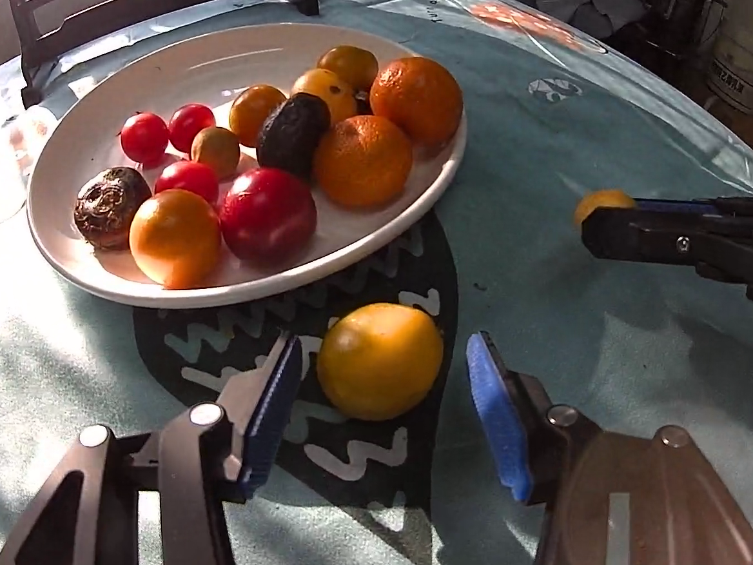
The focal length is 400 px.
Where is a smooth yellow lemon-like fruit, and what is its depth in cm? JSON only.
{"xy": [379, 360], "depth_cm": 11.3}
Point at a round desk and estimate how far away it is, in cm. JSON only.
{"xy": [608, 138], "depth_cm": 24.8}
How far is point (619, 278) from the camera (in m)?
0.17
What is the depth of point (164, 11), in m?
0.36
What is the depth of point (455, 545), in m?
0.10
